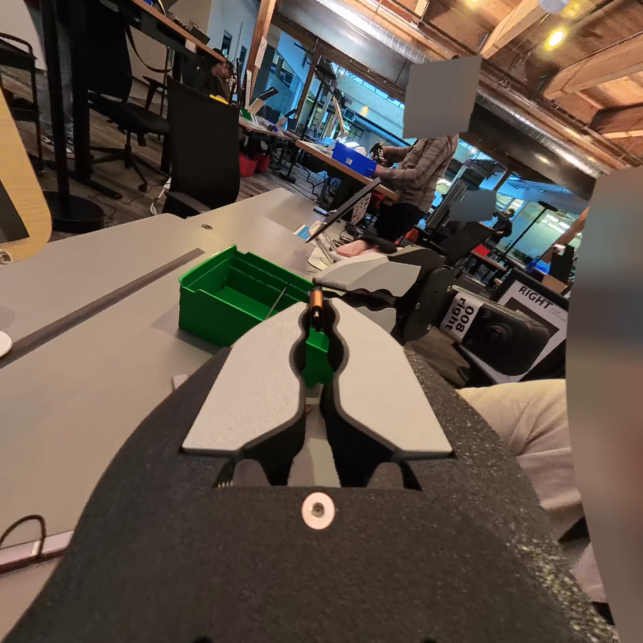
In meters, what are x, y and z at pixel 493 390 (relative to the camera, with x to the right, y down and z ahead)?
(0.284, 0.114, 0.445)

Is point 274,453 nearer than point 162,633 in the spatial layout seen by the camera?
No

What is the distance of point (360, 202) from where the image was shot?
293.3cm

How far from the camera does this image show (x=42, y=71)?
3.765 m

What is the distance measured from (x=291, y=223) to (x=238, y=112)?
27.41 inches

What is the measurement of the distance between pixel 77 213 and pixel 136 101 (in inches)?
191.76

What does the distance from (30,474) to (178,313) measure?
294mm

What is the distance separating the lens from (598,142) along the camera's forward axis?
15.435 feet

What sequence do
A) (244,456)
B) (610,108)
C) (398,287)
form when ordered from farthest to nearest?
(610,108), (398,287), (244,456)

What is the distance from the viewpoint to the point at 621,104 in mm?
4352

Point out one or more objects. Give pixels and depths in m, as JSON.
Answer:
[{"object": "grey table", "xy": [87, 382], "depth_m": 0.340}, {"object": "USB-C plug", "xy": [315, 302], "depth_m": 0.130}, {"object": "green bin", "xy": [222, 313], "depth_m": 0.431}]

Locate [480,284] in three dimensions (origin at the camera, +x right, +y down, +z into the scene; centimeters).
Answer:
(252.8, -59.3, 428.2)

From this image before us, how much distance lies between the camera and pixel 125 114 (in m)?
2.111

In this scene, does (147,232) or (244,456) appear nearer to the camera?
(244,456)

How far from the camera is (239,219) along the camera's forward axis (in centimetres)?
108.5

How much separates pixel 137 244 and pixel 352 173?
1521 mm

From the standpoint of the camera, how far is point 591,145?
4693 mm

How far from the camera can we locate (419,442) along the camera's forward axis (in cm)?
6.5
